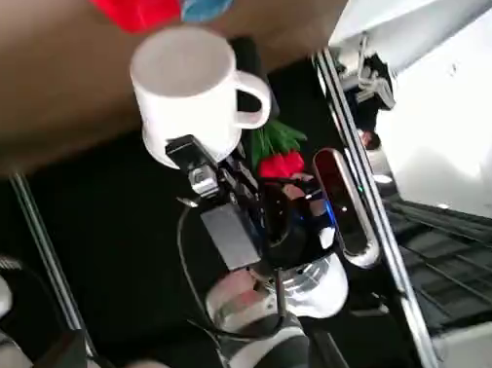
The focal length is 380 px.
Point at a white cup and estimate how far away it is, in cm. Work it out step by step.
Pixel: (186, 79)
Edges: (189, 26), (215, 159)
Apparent size = √((215 - 189)² + (159 - 26)²) = 136 px
Actual size ≈ 12.7 cm
Depth = focal length · actual size / apparent size = 380 · 12.7 / 136 = 35.5 cm
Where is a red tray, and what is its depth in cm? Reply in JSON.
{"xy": [138, 3], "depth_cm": 56.0}
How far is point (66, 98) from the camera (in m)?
0.847
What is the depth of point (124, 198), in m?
1.377
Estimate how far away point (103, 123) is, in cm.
115.4
